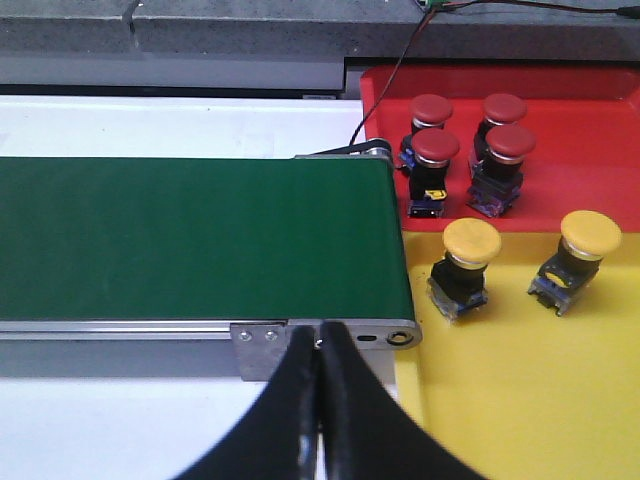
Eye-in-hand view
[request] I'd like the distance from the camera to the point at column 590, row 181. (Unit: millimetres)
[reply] 475 millimetres
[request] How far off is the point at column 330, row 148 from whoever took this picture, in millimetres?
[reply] 517 millimetres
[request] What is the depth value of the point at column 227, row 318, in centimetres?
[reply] 29.2 centimetres
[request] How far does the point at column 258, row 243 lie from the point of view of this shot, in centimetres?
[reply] 33.2 centimetres
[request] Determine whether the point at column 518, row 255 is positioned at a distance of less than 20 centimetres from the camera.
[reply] no
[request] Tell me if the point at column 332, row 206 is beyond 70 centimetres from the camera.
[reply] no
